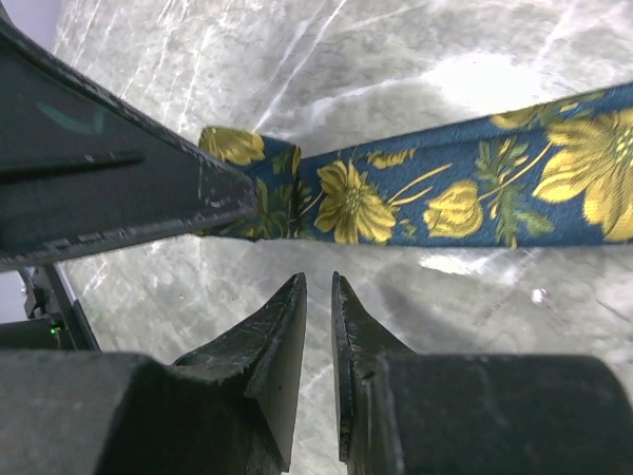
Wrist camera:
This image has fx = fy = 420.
Taking depth into account, the surface at x=379, y=116 and the surface at x=582, y=69 are 7 centimetres apart.
Along the camera's viewing axis, the surface at x=518, y=143 is 13 centimetres out.
Between the surface at x=582, y=69 and the surface at x=366, y=96, the greater distance from the camera belongs to the surface at x=366, y=96.
In the depth comparison of the surface at x=410, y=93 and the surface at x=113, y=87, the closer one is the surface at x=410, y=93.
Of the surface at x=616, y=119 and the surface at x=379, y=116, the more remote from the camera is the surface at x=379, y=116.
